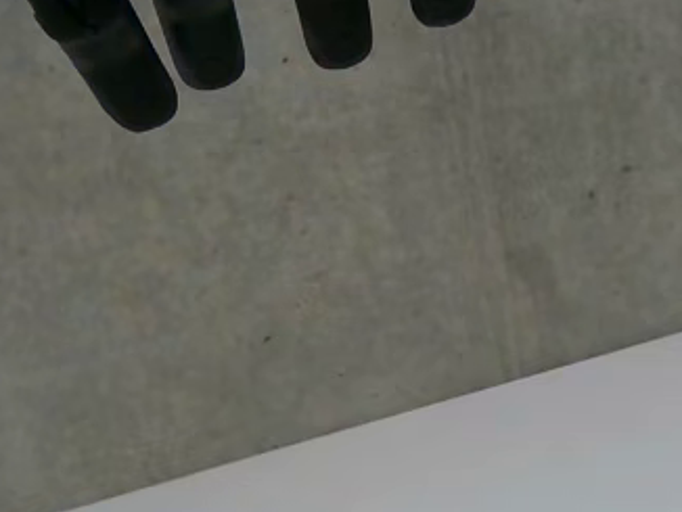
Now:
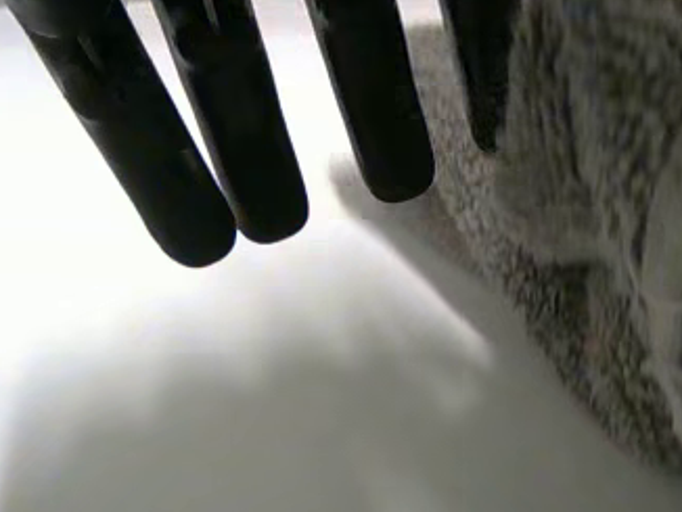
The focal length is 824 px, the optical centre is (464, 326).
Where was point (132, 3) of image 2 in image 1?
[400, 415]
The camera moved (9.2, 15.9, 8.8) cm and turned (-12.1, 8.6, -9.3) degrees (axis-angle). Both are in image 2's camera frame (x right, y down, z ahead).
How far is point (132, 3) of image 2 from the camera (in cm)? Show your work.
Match in image 1: (400, 415)
Lens distortion: small
Without the rotation = (400, 415) rotated by (12.1, -8.6, 9.3) degrees = (273, 219)
Disparity in y = 219 - 3 = 216 px
Pixels from centre = 219 - 326 = -107 px
Depth = (focal length * move down - pixels from centre * move ahead) / disparity = (824 * 15.9 - (-107) * 8.8) / 216 = (13101.6 - (-941.6)) / 216 = 14043.2 / 216 = 65.0 cm
